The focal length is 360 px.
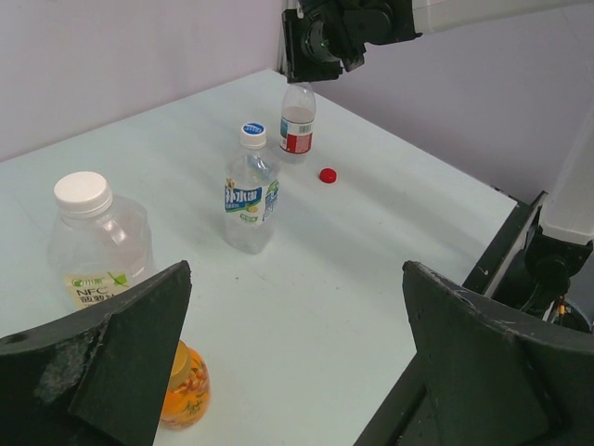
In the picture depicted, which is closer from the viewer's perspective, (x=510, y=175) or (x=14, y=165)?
(x=14, y=165)

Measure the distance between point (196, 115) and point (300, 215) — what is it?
355 millimetres

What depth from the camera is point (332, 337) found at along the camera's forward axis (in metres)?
0.48

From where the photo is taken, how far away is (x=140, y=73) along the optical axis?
2.379 ft

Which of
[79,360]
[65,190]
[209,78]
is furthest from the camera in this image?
[209,78]

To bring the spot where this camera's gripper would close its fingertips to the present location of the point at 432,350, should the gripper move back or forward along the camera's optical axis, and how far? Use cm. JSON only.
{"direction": "back", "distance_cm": 3.4}

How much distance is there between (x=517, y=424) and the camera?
0.07 metres

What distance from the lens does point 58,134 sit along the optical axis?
2.182 feet

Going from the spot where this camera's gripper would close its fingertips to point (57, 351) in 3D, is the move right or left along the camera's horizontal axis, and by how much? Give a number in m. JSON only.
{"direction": "left", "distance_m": 0.045}

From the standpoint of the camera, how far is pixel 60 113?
65.0 cm

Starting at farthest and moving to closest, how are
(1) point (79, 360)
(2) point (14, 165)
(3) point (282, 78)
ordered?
(3) point (282, 78), (2) point (14, 165), (1) point (79, 360)

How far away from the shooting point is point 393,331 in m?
0.50

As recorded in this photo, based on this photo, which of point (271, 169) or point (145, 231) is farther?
point (271, 169)

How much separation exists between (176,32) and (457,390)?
0.83 metres

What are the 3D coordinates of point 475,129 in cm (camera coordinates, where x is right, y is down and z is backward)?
(37.9, -20.8, -77.9)

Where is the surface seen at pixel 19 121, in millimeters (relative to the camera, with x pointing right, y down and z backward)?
(-475, -177, -606)

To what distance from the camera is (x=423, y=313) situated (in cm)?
12.3

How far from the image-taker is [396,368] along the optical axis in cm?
46.0

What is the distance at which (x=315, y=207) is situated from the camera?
2.092 ft

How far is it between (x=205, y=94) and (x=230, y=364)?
0.65 meters

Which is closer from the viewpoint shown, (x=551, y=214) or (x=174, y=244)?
(x=551, y=214)

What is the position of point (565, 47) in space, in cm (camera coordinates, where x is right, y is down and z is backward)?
(45.7, -30.6, -61.8)

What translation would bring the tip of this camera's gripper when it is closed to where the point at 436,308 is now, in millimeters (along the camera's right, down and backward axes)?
(44, 8, 38)

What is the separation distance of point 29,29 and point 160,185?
29.7 cm

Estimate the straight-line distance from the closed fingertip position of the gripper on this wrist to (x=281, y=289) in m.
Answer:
0.38

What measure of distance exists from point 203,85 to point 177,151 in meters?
0.26

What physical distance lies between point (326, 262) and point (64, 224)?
0.36 m
